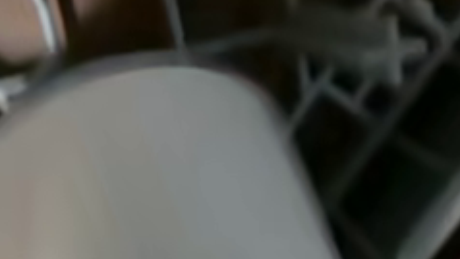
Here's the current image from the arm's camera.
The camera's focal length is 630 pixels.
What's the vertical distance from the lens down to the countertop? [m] Approximately 0.213 metres.
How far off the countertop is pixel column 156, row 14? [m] Approximately 0.000 metres.
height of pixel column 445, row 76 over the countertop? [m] Approximately 0.017 metres.
